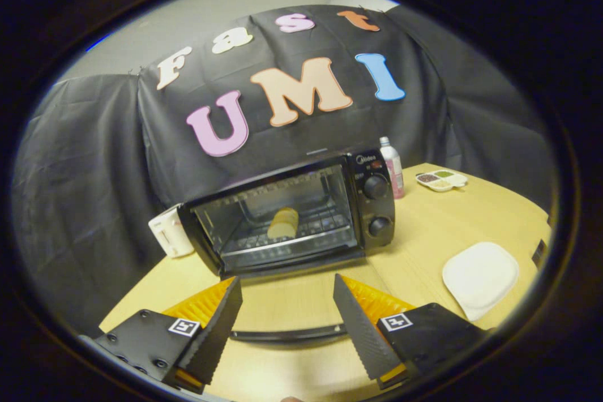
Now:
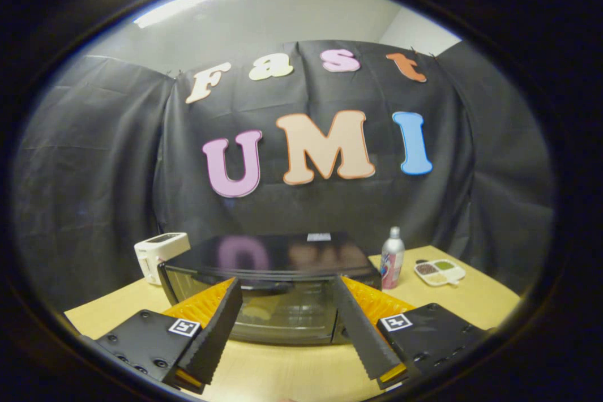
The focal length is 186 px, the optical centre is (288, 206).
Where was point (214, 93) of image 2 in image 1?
[183, 73]
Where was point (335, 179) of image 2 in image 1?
[318, 113]
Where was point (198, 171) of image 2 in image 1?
[188, 143]
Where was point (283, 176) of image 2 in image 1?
[270, 121]
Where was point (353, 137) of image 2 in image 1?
[324, 77]
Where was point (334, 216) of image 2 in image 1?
[326, 143]
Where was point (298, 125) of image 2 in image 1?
[271, 77]
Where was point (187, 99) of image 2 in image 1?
[158, 86]
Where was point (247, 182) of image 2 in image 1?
[237, 136]
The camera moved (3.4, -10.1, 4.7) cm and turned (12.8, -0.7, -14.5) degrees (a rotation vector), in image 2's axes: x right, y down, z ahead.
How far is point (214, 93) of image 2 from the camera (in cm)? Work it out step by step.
Same point in image 1: (183, 73)
Lens distortion: too large to triangulate
Depth ≈ 73.6 cm
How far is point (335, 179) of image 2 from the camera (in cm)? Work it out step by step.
Same point in image 1: (318, 113)
Lens distortion: too large to triangulate
Depth ≈ 66.4 cm
